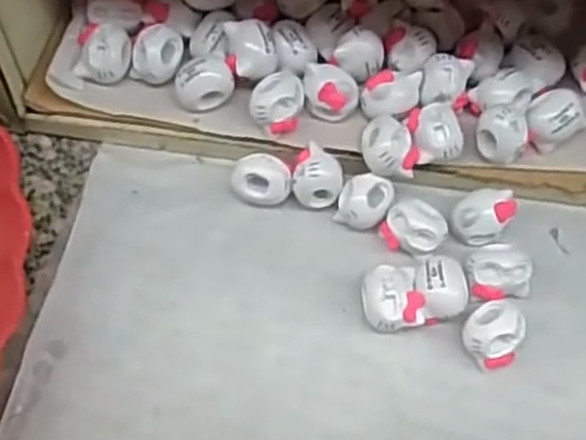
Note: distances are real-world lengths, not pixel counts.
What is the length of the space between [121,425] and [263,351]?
0.06 m

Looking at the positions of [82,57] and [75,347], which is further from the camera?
[82,57]

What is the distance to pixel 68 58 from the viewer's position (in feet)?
1.11

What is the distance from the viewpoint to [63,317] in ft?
1.02

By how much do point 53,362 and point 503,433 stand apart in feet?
0.57

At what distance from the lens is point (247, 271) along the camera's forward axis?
0.33 m

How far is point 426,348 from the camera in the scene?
0.31m

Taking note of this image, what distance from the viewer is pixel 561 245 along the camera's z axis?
339mm

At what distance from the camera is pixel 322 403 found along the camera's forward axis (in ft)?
0.99

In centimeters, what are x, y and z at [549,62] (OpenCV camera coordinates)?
(11.3, -7.0, 35.0)

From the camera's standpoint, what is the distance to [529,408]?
30.7 centimetres

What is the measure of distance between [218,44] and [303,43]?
0.121ft

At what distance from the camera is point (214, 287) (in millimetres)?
320

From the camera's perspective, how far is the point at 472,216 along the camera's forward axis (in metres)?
0.32

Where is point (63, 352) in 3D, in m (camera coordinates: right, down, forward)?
(-0.089, 0.051, 0.305)

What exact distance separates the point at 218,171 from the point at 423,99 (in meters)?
0.09

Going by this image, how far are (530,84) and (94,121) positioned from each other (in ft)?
0.63

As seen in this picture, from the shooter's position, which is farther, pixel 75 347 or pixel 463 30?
pixel 463 30

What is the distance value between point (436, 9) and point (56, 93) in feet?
0.56

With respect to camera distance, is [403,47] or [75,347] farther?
[403,47]

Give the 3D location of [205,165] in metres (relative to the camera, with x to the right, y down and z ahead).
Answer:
(-0.039, -0.024, 0.348)
